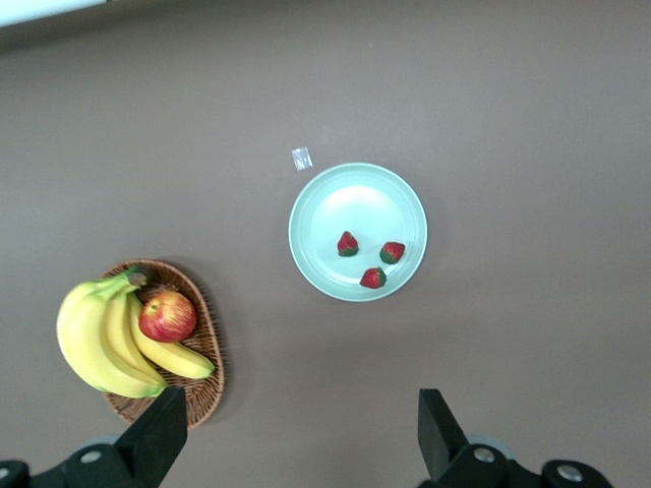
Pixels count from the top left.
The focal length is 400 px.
<question>Camera-to-small scrap located at (302, 157) range?</question>
<answer>58.3 cm.</answer>
<question>What's the range from the camera to the brown wicker basket located at (204, 390)?</question>
<answer>61.8 cm.</answer>
<question>Give the depth of the red-yellow apple located at (168, 316) relative to the camera.</question>
<answer>55.4 cm.</answer>
<question>distance from camera to pixel (609, 446)?</question>
<answer>58.1 cm.</answer>
<question>What's the distance from my viewpoint to pixel (515, 329)?</question>
<answer>57.8 cm.</answer>
<question>Let me check the distance from the small scrap located at (302, 157) to the brown wicker basket located at (204, 390).</question>
<answer>39.4 cm.</answer>
